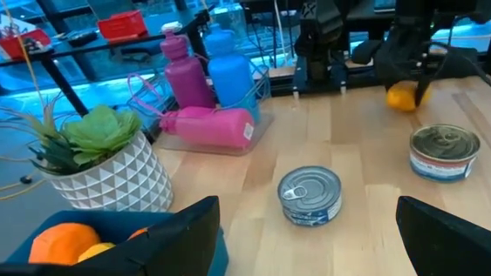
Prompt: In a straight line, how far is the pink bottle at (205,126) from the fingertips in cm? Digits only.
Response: 43.1

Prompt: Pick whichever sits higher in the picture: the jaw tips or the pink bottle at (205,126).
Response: the pink bottle at (205,126)

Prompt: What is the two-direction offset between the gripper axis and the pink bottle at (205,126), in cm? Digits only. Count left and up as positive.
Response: (14.4, -6.4)

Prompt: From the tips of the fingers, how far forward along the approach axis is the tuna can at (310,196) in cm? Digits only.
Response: 24.5

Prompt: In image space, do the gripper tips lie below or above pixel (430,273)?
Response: above

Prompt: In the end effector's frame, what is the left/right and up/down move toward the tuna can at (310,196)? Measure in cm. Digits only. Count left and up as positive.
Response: (-3.1, -12.3)

